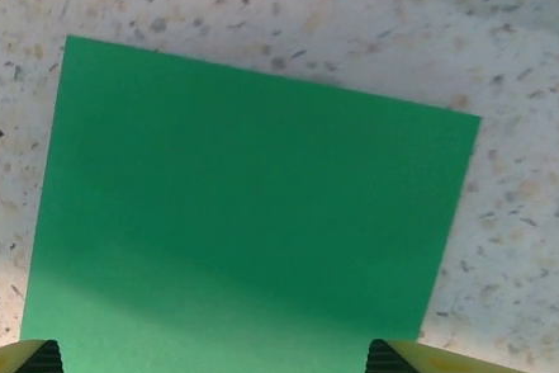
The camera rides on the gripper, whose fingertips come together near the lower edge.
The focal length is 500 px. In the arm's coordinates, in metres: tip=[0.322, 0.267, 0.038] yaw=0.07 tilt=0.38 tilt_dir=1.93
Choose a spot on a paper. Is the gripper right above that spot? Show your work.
Paper: pixel (244, 253)
Where the gripper would land: (227, 309)
Offset right in the image ≈ 0.004 m
Offset up in the image ≈ 0.014 m
Image right, in the arm's axes = (cos(yaw), sin(yaw)) = (cos(0.07), sin(0.07)) = (0.998, 0.070)
Image up, in the arm's axes = (-sin(yaw), cos(yaw)) = (-0.070, 0.998)
Move = offset right * image right + offset up * image up = 0.004 * (0.998, 0.070) + 0.014 * (-0.070, 0.998) = (0.003, 0.014) m
Target = tip + move = (0.322, 0.267) + (0.003, 0.014) = (0.325, 0.281) m
Length of the move = sqrt(0.003^2 + 0.014^2) = 0.014 m
Lined up (within 0.02 m)? 0.014 < 0.02, so yes
